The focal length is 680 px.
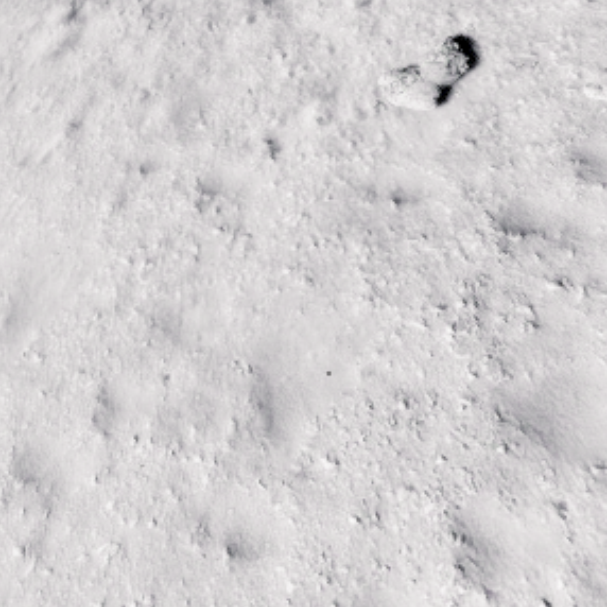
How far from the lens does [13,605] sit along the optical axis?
708 centimetres

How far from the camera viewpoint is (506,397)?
637cm

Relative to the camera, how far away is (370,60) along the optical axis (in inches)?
382

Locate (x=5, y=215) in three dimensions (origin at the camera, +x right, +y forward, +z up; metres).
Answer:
(-4.79, 10.72, 1.46)

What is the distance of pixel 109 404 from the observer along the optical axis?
313 inches

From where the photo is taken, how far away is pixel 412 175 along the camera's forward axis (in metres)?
8.22

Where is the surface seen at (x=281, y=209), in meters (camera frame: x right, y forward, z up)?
(-0.29, 8.69, 1.27)

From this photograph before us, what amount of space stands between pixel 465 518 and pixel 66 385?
4855 millimetres

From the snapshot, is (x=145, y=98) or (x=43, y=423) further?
(x=145, y=98)

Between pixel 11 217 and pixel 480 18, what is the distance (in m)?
7.82

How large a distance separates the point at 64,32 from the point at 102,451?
9.71 m

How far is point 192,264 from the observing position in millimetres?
8708

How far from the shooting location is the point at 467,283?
7145 mm

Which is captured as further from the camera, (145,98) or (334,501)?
(145,98)

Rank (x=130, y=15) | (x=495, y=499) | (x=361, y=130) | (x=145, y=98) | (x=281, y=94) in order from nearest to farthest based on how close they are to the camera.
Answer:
(x=495, y=499) → (x=361, y=130) → (x=281, y=94) → (x=145, y=98) → (x=130, y=15)

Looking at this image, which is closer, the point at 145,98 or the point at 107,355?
the point at 107,355

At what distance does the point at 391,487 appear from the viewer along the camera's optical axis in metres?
6.34

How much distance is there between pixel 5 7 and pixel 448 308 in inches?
525

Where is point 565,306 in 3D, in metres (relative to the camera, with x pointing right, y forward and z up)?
(2.50, 6.61, 0.02)

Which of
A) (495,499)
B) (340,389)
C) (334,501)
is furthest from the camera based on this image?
(340,389)

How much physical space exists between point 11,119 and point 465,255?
9.26 meters

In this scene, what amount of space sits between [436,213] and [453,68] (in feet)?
7.86

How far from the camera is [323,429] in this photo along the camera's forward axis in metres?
6.87
